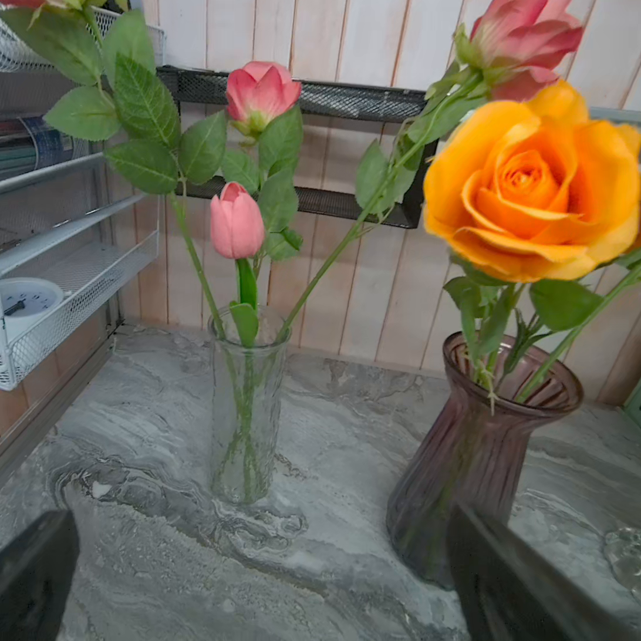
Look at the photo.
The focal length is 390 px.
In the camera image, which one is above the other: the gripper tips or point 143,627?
The gripper tips.
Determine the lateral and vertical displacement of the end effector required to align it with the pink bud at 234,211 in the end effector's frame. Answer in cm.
Left 1.7 centimeters, up 2.1 centimeters.
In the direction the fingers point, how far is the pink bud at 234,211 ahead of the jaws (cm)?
18.2 centimeters.
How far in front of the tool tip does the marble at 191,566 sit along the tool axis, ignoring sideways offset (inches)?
6.3 inches.
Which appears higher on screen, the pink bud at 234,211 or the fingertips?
The pink bud at 234,211.
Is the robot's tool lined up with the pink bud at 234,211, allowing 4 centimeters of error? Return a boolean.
True
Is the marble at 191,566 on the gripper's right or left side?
Left.
